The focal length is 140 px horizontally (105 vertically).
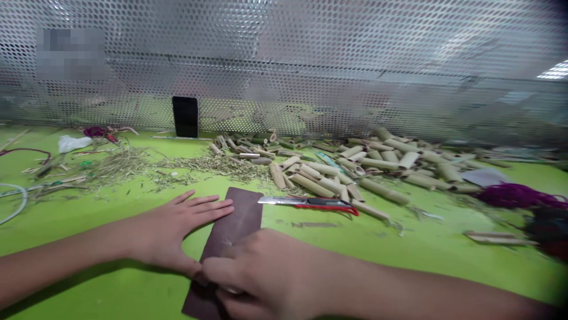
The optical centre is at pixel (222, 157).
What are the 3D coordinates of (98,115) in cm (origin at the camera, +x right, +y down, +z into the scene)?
(-64.6, -29.2, 73.5)

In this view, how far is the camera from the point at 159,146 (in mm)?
437

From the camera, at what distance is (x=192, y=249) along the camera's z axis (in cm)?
20.5

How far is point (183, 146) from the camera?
446mm

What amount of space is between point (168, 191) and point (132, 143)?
0.879 ft

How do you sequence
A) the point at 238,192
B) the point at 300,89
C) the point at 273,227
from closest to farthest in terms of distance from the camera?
1. the point at 273,227
2. the point at 238,192
3. the point at 300,89

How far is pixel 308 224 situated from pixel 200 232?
190 mm

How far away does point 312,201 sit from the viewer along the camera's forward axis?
0.911 ft

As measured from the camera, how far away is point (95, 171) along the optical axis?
321 mm

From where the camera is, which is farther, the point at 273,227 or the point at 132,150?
the point at 132,150

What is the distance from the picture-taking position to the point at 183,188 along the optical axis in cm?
30.3

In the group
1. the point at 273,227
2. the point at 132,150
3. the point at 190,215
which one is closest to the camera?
the point at 190,215

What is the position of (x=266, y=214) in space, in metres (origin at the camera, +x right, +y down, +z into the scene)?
(0.081, 0.141, 0.262)

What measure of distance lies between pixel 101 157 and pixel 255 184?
39.7 centimetres

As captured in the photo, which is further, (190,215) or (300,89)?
(300,89)

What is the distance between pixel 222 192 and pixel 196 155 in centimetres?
17.3

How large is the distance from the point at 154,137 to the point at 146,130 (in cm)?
7.8

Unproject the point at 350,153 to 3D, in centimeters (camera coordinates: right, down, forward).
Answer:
(38.5, -1.6, 42.4)

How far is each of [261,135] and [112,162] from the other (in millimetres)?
440

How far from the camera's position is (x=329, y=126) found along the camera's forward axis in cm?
54.2

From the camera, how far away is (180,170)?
0.350 meters

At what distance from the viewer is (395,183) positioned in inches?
13.94
